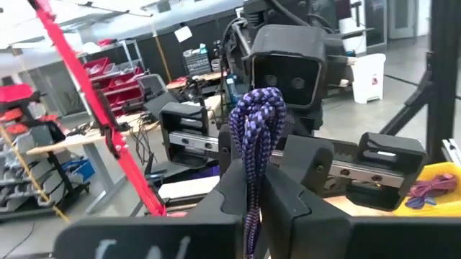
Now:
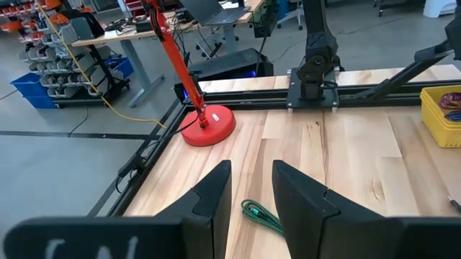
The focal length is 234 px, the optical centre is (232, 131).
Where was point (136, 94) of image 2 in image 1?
[96, 198]
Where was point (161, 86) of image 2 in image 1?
[127, 185]
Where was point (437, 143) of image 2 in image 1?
hidden
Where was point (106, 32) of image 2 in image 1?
[67, 137]
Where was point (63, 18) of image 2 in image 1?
[22, 127]
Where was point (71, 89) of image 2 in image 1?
[17, 201]
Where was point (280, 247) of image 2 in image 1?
out of view
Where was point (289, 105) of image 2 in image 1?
hidden
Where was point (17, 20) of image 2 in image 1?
out of view
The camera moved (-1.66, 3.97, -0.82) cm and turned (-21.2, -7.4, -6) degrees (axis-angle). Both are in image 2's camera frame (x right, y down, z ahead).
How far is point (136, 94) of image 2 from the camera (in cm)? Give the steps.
Same point in image 1: (96, 198)
Lens distortion: small
Without the rotation = (96, 198) rotated by (21.2, 7.4, 6) degrees = (135, 97)
Disparity in y = 97 − 94 = 3 px, too small to triangulate
Estimated depth ≈ 295.9 cm
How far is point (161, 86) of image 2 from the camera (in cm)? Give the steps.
Same point in image 1: (127, 185)
Lens distortion: small
Without the rotation = (127, 185) rotated by (21.2, 7.4, 6) degrees = (162, 88)
Disparity in y = 88 − 86 = 2 px, too small to triangulate
Estimated depth ≈ 300.5 cm
